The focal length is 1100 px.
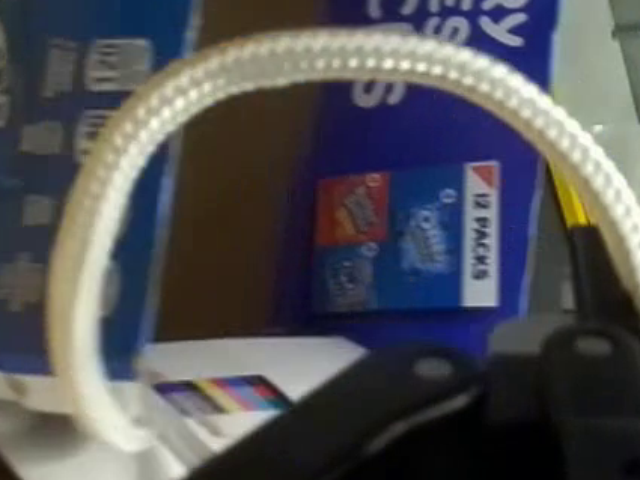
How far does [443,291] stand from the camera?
29.9cm

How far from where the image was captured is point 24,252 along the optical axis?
17.5cm

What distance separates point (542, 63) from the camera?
31.3cm

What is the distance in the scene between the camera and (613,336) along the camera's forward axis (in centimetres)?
12.8

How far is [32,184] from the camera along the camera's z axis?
0.179m

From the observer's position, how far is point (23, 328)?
17.0cm

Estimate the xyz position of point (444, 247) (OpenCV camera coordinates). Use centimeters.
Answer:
(3.5, 0.2, 30.5)

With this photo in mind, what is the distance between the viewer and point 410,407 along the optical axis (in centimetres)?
11.5

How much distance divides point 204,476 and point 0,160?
0.316 feet

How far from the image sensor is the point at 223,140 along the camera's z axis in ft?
1.181

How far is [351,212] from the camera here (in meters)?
0.328

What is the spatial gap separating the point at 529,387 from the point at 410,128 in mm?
208

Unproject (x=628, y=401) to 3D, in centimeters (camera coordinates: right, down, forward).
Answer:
(3.3, 1.7, 11.6)

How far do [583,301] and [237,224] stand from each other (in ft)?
0.710

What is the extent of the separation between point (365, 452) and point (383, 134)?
9.14 inches

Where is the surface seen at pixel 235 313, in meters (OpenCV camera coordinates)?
(-0.025, 0.022, 0.339)
